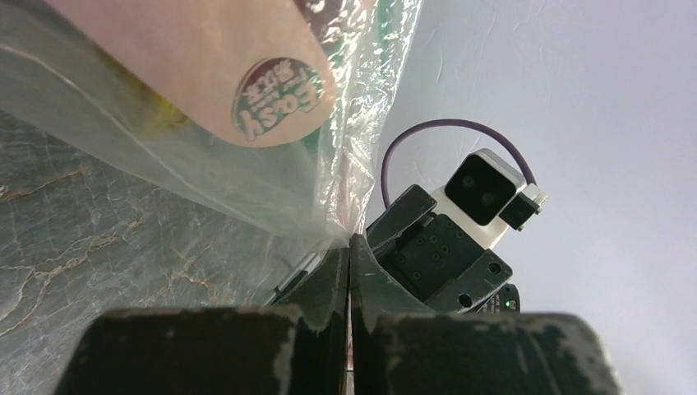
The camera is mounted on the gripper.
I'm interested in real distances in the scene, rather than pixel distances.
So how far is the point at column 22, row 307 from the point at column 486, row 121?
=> 70.6 cm.
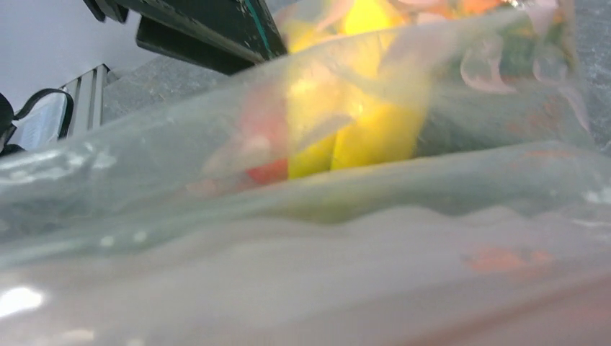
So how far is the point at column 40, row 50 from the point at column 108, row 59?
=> 8.9 cm.
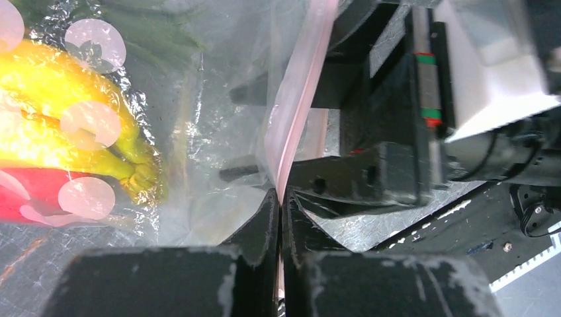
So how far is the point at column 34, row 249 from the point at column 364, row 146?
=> 28.8 cm.
